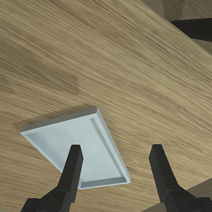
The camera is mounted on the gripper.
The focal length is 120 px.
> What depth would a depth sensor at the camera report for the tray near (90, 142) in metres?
approximately 0.24m
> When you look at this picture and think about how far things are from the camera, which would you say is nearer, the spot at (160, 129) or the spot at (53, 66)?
the spot at (53, 66)
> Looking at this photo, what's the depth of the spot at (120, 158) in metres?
approximately 0.25m
